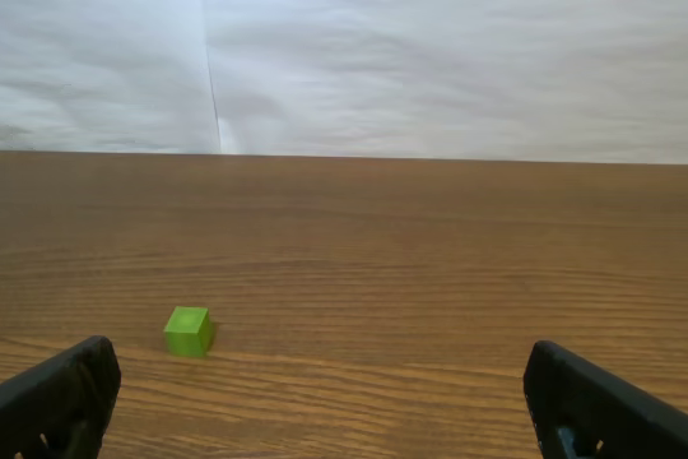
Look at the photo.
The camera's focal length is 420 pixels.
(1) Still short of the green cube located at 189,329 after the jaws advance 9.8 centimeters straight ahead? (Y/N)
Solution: Y.
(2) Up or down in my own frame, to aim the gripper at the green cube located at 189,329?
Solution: Move the gripper down.
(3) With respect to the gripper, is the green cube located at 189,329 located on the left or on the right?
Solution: Pretty sure it's left.
